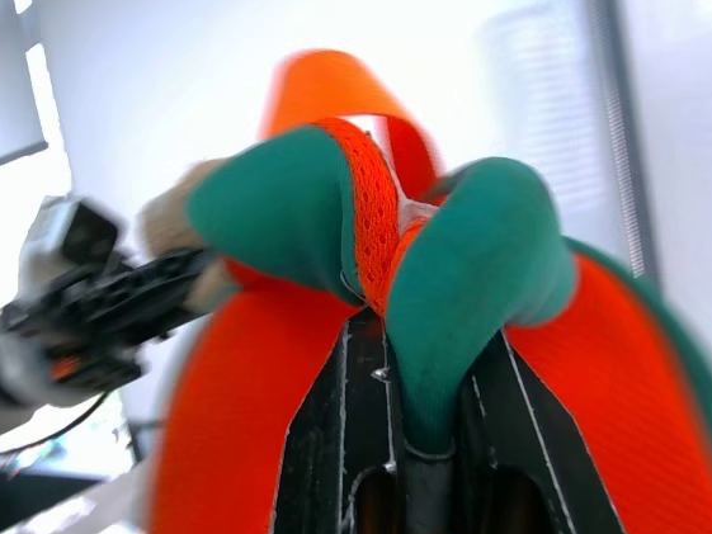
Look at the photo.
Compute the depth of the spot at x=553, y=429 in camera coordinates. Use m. 0.063 m
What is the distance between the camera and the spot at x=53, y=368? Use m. 0.247 m
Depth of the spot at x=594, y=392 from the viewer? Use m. 0.098 m
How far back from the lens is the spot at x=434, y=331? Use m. 0.068 m
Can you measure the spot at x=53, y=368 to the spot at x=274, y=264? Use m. 0.202 m
